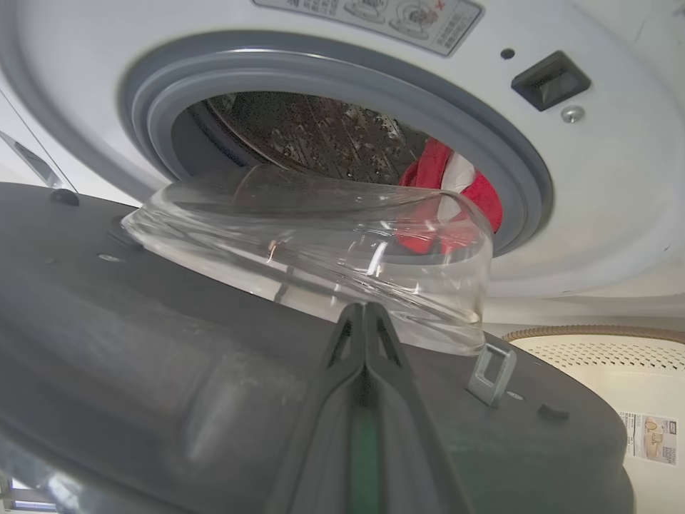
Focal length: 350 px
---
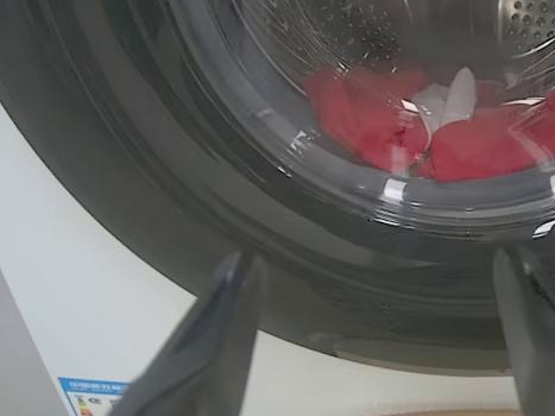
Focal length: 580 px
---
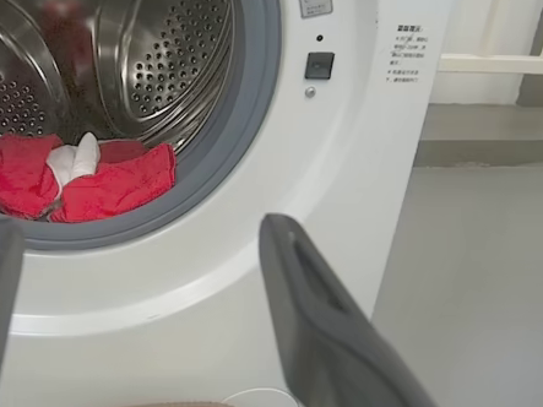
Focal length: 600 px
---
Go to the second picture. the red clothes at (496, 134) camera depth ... 364 mm
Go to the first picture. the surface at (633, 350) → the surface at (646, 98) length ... 383 mm
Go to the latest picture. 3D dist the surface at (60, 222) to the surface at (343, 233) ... 248 mm
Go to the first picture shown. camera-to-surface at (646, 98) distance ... 144 mm
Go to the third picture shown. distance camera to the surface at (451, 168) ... 1576 mm
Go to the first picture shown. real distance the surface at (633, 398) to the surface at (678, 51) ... 474 mm
